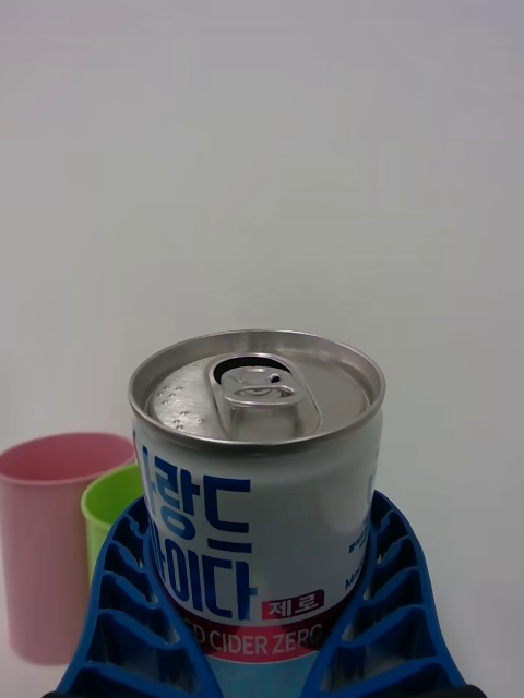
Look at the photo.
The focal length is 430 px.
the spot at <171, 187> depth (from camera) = 58.9 centimetres.
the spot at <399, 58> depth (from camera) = 48.7 centimetres.
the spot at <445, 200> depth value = 48.2 centimetres.
